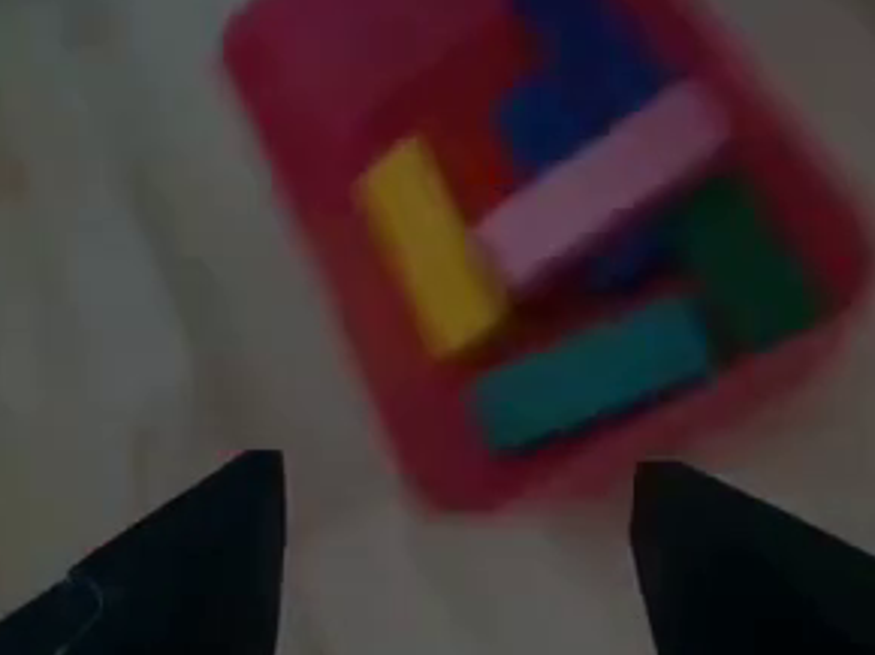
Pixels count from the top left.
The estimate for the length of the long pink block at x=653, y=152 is 7.6cm.
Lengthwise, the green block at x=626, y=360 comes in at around 7.0cm.
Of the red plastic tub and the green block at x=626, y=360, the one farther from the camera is the red plastic tub.
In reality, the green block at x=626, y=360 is 2.6cm wide.
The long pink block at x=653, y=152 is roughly 2.5cm across.
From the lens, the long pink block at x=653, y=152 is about 27.8cm away.
